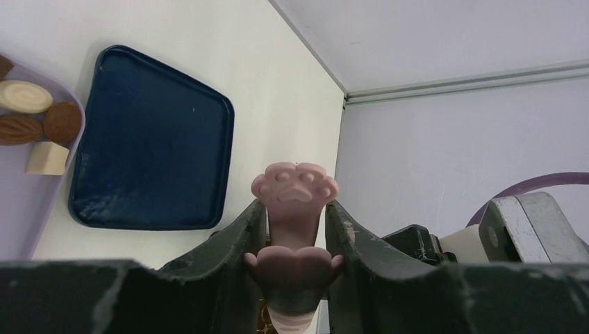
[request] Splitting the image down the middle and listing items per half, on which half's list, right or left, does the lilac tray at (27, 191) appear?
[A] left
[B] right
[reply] [A]
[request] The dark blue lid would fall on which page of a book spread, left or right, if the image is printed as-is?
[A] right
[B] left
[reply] [B]
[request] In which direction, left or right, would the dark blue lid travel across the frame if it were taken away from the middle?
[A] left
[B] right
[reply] [A]
